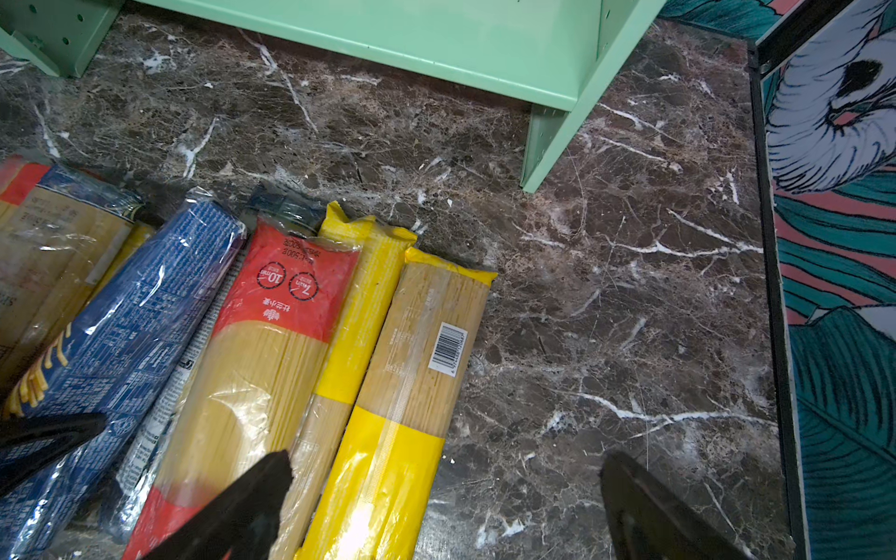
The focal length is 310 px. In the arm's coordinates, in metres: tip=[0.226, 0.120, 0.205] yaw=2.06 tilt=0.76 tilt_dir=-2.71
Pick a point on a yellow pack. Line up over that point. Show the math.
Yellow pack: at (411, 388)
Going straight down, the gripper lands at: (428, 419)
Error right in the picture ≈ -0.014 m
Error up in the picture ≈ 0.022 m
Picture right, in the arm's axes = (cos(yaw), sin(yaw)) = (cos(2.06), sin(2.06)) = (-0.470, 0.883)
Picture up, in the arm's axes = (-sin(yaw), cos(yaw)) = (-0.883, -0.470)
Move = error right · picture right + error up · picture up = -0.014 · (-0.470, 0.883) + 0.022 · (-0.883, -0.470) = (-0.013, -0.023) m
Target = tip + move = (0.226, 0.120) + (-0.013, -0.023) = (0.213, 0.097) m
Length of the move = √((-0.013)² + (-0.023)²) = 0.026 m
Already lined up (within 0.02 m)? 0.026 ≥ 0.02, so no
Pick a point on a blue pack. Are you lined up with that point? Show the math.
Blue pack: at (131, 320)
Going straight down, the gripper lands at: (428, 419)
Error right in the picture ≈ -0.205 m
Error up in the picture ≈ 0.065 m
Picture right, in the arm's axes = (cos(yaw), sin(yaw)) = (cos(2.06), sin(2.06)) = (-0.470, 0.883)
Picture up, in the arm's axes = (-sin(yaw), cos(yaw)) = (-0.883, -0.470)
Move = error right · picture right + error up · picture up = -0.205 · (-0.470, 0.883) + 0.065 · (-0.883, -0.470) = (0.039, -0.212) m
Target = tip + move = (0.226, 0.120) + (0.039, -0.212) = (0.265, -0.092) m
Length of the move = √(0.039² + (-0.212)²) = 0.216 m
Lined up (within 0.02 m)? 0.216 ≥ 0.02, so no
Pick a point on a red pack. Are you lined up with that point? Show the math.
Red pack: at (271, 339)
Going straight down, the gripper lands at: (428, 419)
Error right in the picture ≈ -0.115 m
Error up in the picture ≈ 0.054 m
Picture right, in the arm's axes = (cos(yaw), sin(yaw)) = (cos(2.06), sin(2.06)) = (-0.470, 0.883)
Picture up, in the arm's axes = (-sin(yaw), cos(yaw)) = (-0.883, -0.470)
Move = error right · picture right + error up · picture up = -0.115 · (-0.470, 0.883) + 0.054 · (-0.883, -0.470) = (0.006, -0.127) m
Target = tip + move = (0.226, 0.120) + (0.006, -0.127) = (0.232, -0.007) m
Length of the move = √(0.006² + (-0.127)²) = 0.127 m
Lined up (within 0.02 m)? 0.127 ≥ 0.02, so no
